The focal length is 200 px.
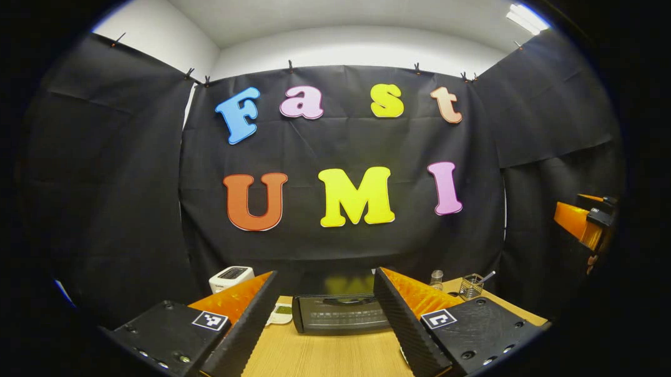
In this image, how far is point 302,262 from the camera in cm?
78.9

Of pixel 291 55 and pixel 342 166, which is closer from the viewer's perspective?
pixel 342 166

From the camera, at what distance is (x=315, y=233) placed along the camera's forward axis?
0.823 metres

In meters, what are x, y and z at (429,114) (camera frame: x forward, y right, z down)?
(0.892, 0.491, -0.434)

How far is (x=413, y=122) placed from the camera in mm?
903

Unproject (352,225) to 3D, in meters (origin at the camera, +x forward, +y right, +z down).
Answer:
(0.842, 0.076, 0.178)

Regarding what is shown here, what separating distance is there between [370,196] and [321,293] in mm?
528

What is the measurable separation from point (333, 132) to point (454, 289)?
0.959 m

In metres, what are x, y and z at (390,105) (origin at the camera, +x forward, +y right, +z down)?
(0.913, 0.285, -0.478)

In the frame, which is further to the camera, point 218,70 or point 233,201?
point 218,70

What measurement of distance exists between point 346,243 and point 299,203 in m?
0.277

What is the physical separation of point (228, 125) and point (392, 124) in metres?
0.820

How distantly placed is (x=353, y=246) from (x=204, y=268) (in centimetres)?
75.0

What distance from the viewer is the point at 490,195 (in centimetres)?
77.6

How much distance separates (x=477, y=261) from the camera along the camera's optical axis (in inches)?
28.90

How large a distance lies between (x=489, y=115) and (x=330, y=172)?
0.988 metres

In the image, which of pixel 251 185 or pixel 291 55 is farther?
pixel 291 55

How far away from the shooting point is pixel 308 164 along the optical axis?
0.879m

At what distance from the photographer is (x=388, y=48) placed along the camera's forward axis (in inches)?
48.76

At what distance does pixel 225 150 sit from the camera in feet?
2.800

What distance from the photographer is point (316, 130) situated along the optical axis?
0.893 metres
